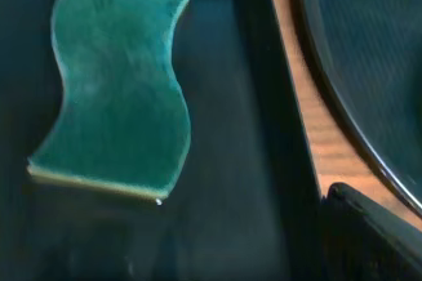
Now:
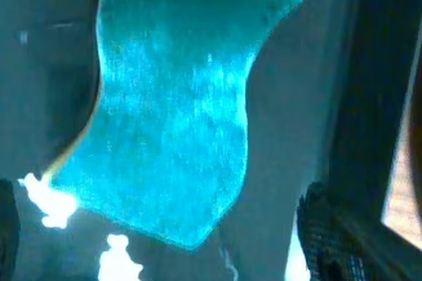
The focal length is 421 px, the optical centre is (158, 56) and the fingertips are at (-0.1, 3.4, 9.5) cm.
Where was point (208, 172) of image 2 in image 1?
[160, 126]
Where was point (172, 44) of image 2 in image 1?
[107, 40]
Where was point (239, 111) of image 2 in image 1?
[171, 79]
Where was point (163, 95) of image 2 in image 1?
[110, 76]
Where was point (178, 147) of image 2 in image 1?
[131, 111]
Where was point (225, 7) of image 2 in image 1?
[138, 10]
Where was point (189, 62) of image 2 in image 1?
[123, 49]
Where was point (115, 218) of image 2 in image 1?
[93, 181]
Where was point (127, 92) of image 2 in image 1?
[83, 81]
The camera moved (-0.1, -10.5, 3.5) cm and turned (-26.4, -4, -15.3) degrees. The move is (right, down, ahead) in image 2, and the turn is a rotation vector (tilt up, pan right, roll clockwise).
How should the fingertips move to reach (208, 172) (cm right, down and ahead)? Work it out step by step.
In image 1: (160, 126)
Lens distortion: small
With the camera's turn undone = (160, 126) rotated by (26.4, 4, 15.3) degrees = (198, -68)
Parallax in y = -68 − 172 = -240 px
Pixels from centre = -68 − 56 = -124 px
Depth = (focal length × move down − pixels from centre × move ahead) / parallax = (421 × (-10.5) − (-124) × 3.5) / (-240) = (-4420.5 − (-434)) / (-240) = -3986.5 / (-240) = 16.6 cm
Right of the camera = (x − centre x) × depth / focal length = (208 − 158) × 16.6 / 421 = 2.0 cm
Down from the camera = (y − centre y) × depth / focal length = (172 − 56) × 16.6 / 421 = 4.6 cm
Offset = (right, down, depth) − fingertips = (2.0, 4.6, 16.6) − (-0.1, 3.4, 9.5) = (2.1, 1.2, 7.1) cm
Between the fingers? no
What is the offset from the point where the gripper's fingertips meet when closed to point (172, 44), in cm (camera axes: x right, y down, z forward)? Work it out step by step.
In image 1: (107, 40)
Lens distortion: small
With the camera's turn undone = (107, 40) rotated by (26.4, 4, 15.3) degrees = (167, -182)
Parallax in y = -182 − 44 = -226 px
Pixels from centre = -182 − 56 = -238 px
Depth = (focal length × move down − pixels from centre × move ahead) / parallax = (421 × (-10.5) − (-238) × 3.5) / (-226) = (-4420.5 − (-833)) / (-226) = -3587.5 / (-226) = 15.9 cm
Right of the camera = (x − centre x) × depth / focal length = (172 − 158) × 15.9 / 421 = 0.5 cm
Down from the camera = (y − centre y) × depth / focal length = (44 − 56) × 15.9 / 421 = -0.5 cm
Offset = (right, down, depth) − fingertips = (0.5, -0.5, 15.9) − (-0.1, 3.4, 9.5) = (0.6, -3.9, 6.4) cm
Between the fingers? no
